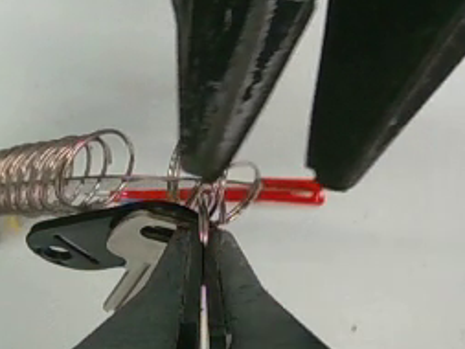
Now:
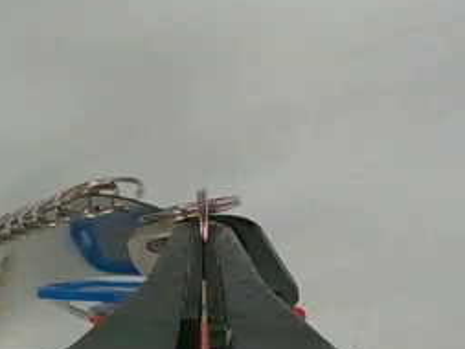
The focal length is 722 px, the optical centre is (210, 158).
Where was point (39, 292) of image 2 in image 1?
hidden
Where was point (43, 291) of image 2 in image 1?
hidden
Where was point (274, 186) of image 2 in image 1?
[392, 238]
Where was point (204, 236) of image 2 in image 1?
on the gripper
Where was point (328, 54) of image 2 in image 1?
out of view
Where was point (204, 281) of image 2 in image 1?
on the gripper
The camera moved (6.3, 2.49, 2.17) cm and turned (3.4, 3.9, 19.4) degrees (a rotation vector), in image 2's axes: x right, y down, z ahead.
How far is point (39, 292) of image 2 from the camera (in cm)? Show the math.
Match in image 1: hidden, so can't triangulate
Estimated depth ≈ 37.2 cm
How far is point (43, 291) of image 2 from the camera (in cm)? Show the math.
Match in image 1: hidden, so can't triangulate
Estimated depth ≈ 37.3 cm
